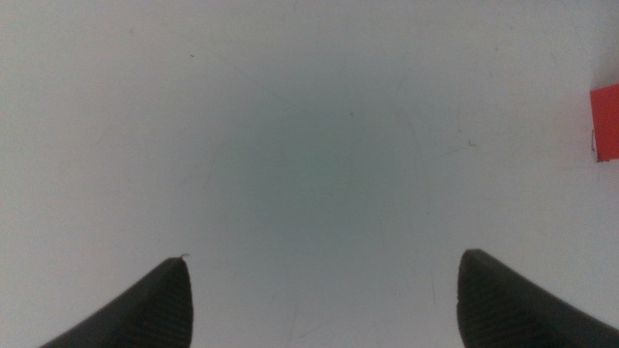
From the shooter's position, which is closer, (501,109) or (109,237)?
(109,237)

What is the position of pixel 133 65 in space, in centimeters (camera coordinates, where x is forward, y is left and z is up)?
(27.1, 11.1, 6.8)

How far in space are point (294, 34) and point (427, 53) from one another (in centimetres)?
9.3

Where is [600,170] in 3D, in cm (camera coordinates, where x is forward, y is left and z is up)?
(32.6, -21.2, 0.4)

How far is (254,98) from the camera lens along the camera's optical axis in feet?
0.930

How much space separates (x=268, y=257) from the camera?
28.3 centimetres

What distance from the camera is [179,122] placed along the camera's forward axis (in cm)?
27.5

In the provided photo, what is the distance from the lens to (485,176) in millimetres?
310

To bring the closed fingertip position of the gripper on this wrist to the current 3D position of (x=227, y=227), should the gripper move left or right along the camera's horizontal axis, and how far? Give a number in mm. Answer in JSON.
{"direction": "left", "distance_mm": 59}

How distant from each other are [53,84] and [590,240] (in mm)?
377

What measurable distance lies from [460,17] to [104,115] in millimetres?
247

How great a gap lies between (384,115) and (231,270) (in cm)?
14.4

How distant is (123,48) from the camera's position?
270 mm

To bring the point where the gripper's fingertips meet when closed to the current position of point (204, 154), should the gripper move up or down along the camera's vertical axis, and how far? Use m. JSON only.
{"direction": "up", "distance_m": 0.043}

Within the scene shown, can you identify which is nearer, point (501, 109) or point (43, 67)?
point (43, 67)

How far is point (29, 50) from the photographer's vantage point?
0.261m

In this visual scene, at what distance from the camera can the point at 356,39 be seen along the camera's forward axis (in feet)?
0.975

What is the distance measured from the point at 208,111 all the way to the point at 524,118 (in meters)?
0.222

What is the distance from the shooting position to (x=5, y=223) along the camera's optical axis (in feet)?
0.839

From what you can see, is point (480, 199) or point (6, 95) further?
point (480, 199)

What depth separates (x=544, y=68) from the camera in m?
0.320

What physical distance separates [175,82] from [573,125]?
281 millimetres

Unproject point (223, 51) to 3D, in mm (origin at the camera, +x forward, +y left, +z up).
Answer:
(281, 58, 80)

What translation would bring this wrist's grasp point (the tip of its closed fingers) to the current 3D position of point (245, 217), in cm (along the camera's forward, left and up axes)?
(16.2, 4.8, 0.2)

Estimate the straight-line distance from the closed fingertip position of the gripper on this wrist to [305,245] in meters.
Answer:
0.169
